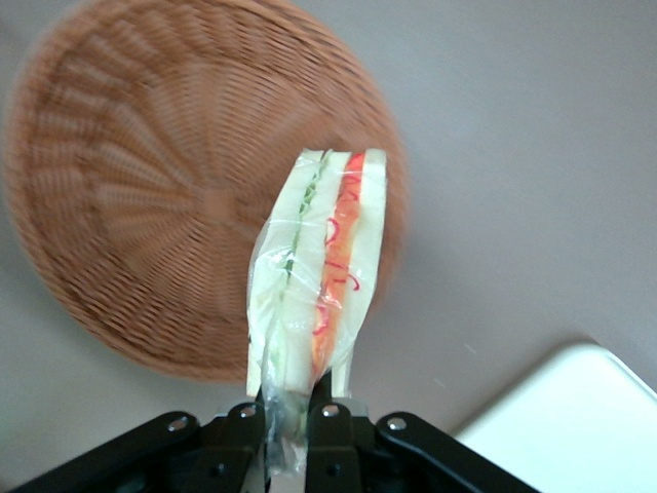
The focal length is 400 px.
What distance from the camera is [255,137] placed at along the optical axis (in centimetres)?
31.3

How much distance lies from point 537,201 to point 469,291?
0.093 meters

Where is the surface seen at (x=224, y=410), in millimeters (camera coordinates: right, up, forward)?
(-109, -161, 404)

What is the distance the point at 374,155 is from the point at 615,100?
0.241m

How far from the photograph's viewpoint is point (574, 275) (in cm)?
34.1

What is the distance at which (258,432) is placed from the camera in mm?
107

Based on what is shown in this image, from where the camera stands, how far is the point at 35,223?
11.86 inches

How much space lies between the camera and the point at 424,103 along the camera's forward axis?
0.307m

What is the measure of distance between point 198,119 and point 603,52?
307 millimetres

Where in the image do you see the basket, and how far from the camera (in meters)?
[154,205], 0.333 meters

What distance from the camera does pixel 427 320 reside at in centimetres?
36.2

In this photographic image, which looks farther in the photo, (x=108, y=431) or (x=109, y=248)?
(x=108, y=431)

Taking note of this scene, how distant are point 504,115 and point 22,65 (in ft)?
1.256

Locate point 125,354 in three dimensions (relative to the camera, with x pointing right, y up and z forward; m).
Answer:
(-0.165, -0.083, 0.318)

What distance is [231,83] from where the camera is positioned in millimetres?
301

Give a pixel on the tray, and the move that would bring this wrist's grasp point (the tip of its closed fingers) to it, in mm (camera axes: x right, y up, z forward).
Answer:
(574, 421), offset (247, -111, 218)

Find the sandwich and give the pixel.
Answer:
[323,277]

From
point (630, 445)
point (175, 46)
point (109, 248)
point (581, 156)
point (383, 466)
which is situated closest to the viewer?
point (383, 466)

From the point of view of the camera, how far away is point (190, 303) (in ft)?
1.160

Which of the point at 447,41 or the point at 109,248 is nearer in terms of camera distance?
the point at 447,41
